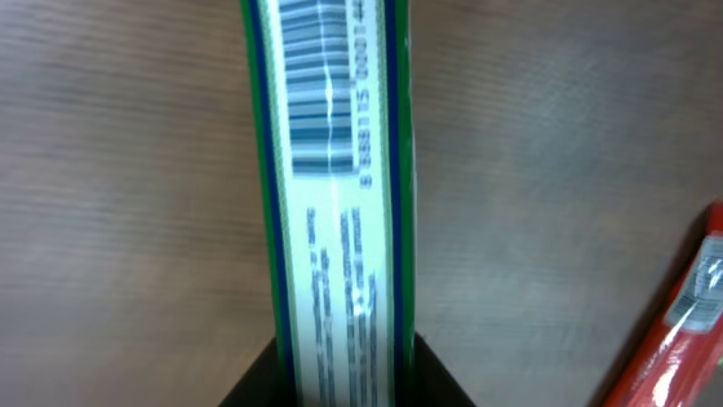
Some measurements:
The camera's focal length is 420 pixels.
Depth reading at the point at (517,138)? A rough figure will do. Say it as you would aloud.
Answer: eleven centimetres
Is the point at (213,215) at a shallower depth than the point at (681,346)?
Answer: yes
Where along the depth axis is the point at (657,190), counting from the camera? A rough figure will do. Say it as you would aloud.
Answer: twelve centimetres
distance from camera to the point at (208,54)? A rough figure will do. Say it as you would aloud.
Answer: nine centimetres
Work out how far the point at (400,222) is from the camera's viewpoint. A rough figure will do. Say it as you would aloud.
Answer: six centimetres
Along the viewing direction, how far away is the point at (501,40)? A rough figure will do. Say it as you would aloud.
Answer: ten centimetres
